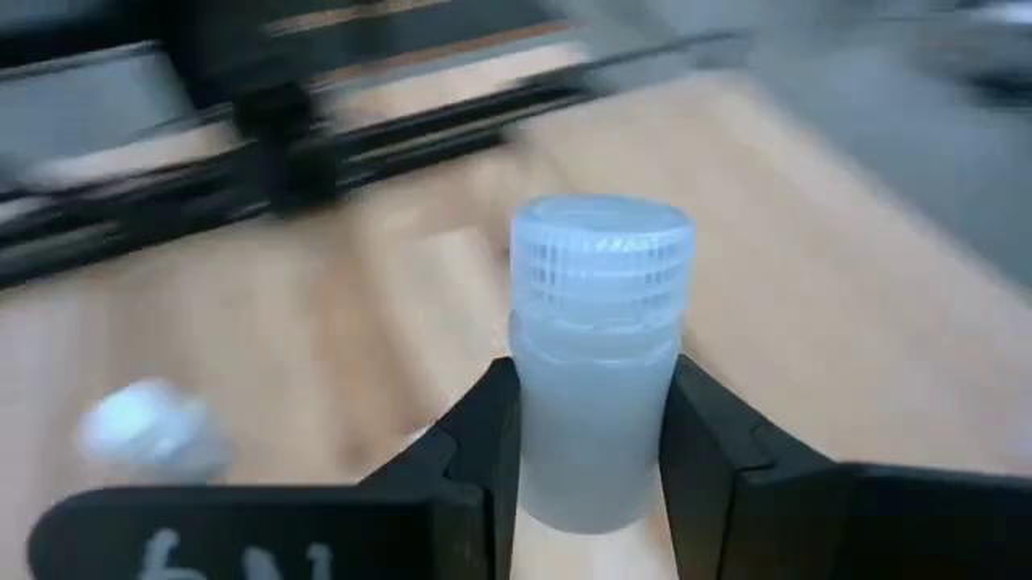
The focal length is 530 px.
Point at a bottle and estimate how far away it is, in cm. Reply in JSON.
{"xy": [603, 247], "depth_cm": 8.1}
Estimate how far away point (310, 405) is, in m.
0.415
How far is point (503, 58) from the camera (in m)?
0.736
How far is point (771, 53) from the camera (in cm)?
204.0
